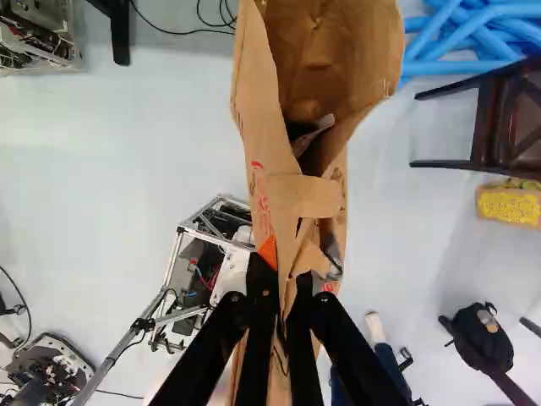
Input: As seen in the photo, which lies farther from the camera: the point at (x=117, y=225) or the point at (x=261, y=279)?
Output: the point at (x=117, y=225)
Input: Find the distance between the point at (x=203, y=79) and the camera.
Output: roughly 1.04m
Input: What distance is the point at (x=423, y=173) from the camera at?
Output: roughly 1.17m
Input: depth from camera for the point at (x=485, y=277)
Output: roughly 1.38m
